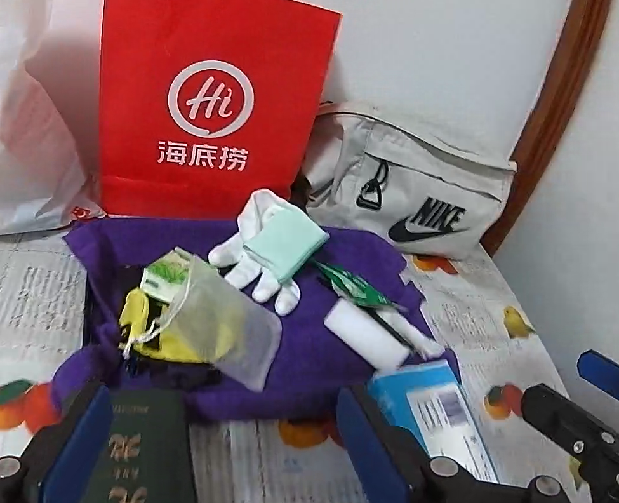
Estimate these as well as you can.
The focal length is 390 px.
Q: Let me check the distance from the spot at pixel (308,405) to the green sachet at (354,287). In meters, please.
A: 0.13 m
Q: Estimate depth: the white sponge at (365,332). In meters, please.
A: 0.34 m
Q: Could you estimate how far the red paper bag at (212,100) is from the camera? In meters, please.
A: 0.36 m
Q: How far off is the dark green book at (136,488) from whoever took this picture? In meters, please.
A: 0.17 m
Q: Relative to the camera, is the mint cuff at (289,242) farther off than the spot at pixel (181,333)? Reply YES or NO.
A: YES
Q: Who's farther from the camera here, the grey sling bag at (409,189) or the green sachet at (354,287)?
A: the grey sling bag
